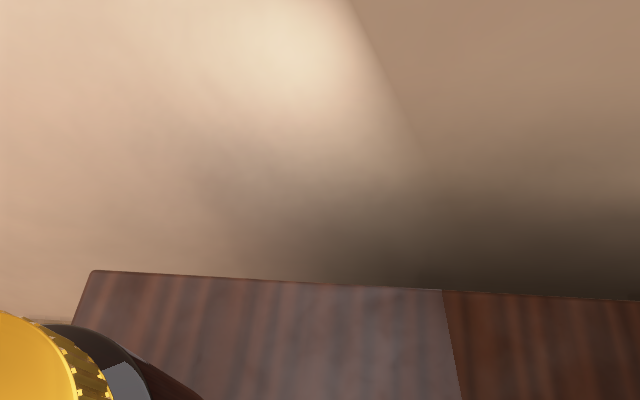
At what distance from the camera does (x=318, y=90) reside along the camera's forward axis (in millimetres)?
431

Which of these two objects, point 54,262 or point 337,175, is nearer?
point 337,175

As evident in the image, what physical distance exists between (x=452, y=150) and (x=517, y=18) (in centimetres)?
17.0

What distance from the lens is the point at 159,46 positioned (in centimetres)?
39.9

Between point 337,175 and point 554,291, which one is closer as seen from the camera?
point 337,175

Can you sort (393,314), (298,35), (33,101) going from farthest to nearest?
(33,101) → (298,35) → (393,314)

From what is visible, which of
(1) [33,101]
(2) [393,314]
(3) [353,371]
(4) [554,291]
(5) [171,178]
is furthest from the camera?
(4) [554,291]

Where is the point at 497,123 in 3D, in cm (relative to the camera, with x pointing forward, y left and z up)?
(45.4, -18.5, 8.0)

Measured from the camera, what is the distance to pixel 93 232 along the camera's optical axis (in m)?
0.739

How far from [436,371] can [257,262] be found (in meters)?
0.518

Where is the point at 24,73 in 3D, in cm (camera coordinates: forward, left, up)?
(43.8, 29.9, 12.8)

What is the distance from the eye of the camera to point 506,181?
0.538 m

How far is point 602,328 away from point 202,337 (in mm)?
312

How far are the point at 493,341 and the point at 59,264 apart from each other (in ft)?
2.795

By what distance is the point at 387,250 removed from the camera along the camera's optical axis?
722 millimetres

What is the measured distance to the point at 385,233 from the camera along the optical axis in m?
0.673

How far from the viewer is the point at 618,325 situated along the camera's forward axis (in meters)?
0.340

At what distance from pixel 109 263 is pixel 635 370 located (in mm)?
837

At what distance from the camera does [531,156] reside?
0.495m

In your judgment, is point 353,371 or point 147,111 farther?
point 147,111

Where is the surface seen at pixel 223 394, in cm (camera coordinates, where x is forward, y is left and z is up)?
(31.7, 7.1, -14.2)

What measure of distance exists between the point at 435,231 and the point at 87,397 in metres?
0.570

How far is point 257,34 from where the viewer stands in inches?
14.98
